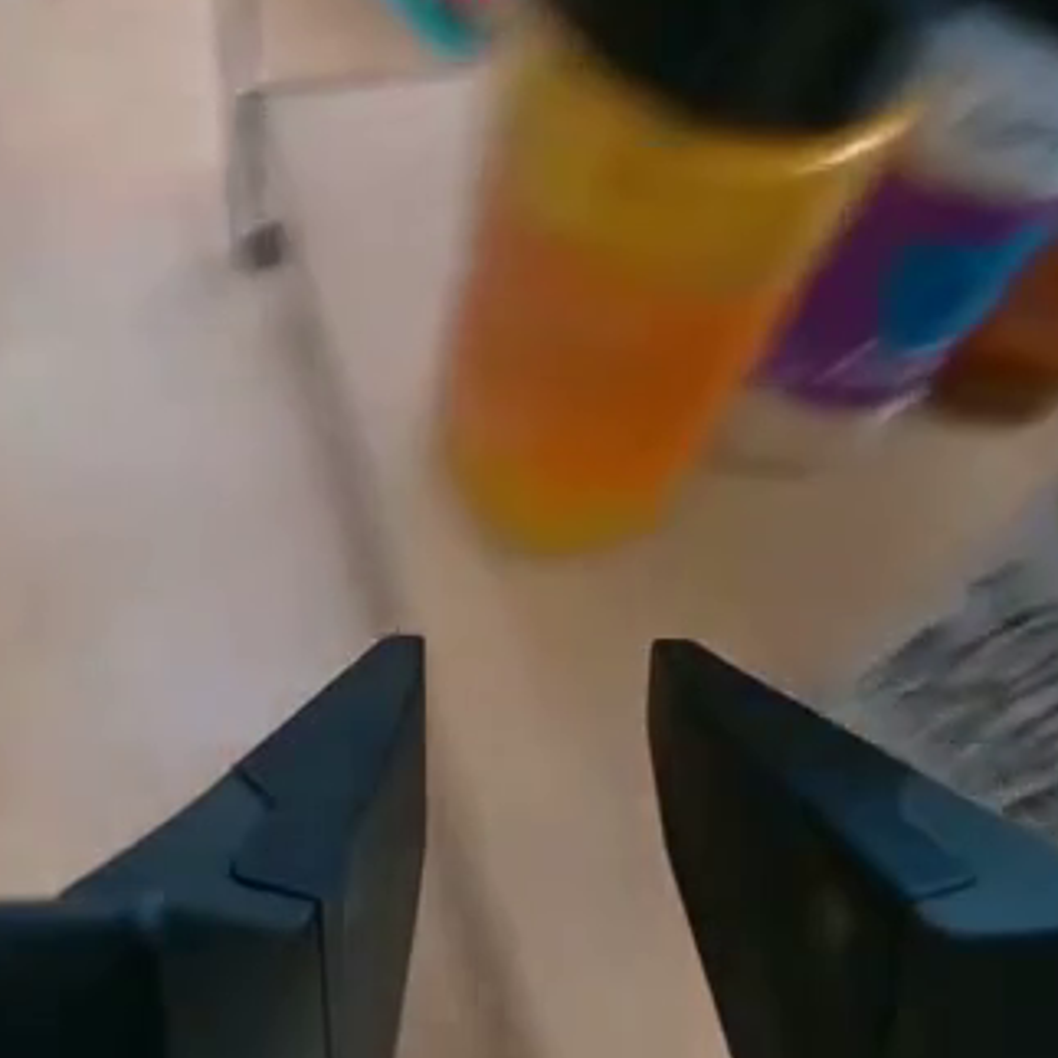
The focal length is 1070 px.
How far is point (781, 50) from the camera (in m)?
0.097
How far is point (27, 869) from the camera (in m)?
0.187
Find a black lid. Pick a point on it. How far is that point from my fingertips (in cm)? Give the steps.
Where the fingertips would meet: at (548, 681), depth ≈ 10.9 cm
Black lid: at (748, 4), depth ≈ 9.4 cm
Ahead = object depth − fingertip depth = 9.4 − 10.9 = -1.5 cm
Right of the fingertips ≈ 1.6 cm
Down from the fingertips ≈ -6.2 cm
Total distance = √(ahead² + right² + down²) = √((-1.5)² + 1.6² + (-6.2)²) = 6.6 cm
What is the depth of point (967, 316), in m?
0.161
